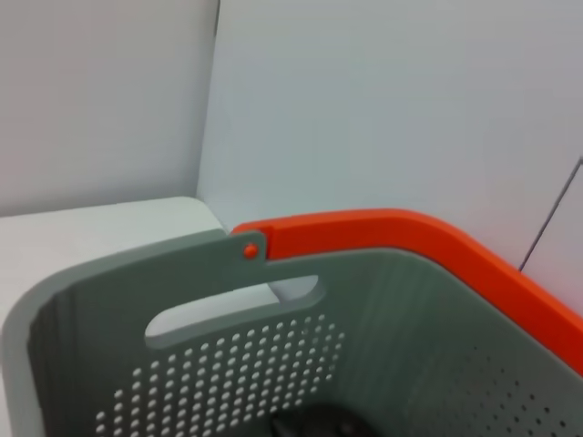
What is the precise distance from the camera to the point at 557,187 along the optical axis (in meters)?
0.31

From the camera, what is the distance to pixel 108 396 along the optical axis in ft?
0.97

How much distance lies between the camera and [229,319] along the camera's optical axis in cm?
32.5

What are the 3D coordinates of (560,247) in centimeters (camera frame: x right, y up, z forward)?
(14.8, -1.5, 31.3)

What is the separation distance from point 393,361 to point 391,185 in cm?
12.8

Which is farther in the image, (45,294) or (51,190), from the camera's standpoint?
(51,190)

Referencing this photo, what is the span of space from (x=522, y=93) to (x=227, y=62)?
13.64 inches

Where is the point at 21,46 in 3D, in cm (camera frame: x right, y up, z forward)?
(-24.4, 15.4, 49.2)

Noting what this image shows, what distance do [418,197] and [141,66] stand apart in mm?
331

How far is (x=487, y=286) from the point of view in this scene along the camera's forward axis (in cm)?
32.4

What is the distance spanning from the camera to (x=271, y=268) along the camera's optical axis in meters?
0.31

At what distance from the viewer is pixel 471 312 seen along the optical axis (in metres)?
0.34

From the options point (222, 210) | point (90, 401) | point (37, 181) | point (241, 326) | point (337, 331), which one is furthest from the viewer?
point (222, 210)

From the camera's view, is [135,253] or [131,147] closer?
[135,253]

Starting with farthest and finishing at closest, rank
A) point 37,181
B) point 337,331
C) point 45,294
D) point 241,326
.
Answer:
point 37,181 → point 337,331 → point 241,326 → point 45,294

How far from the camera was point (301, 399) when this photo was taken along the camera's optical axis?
1.333ft

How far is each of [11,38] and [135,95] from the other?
12.7 cm

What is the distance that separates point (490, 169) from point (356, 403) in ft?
0.66

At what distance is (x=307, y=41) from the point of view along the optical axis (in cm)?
46.9

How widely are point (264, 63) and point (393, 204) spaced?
206 mm

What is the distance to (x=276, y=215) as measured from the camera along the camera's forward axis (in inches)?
21.67

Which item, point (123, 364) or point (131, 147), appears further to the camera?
point (131, 147)

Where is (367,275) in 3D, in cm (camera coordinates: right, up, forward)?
(4.6, -3.5, 35.9)
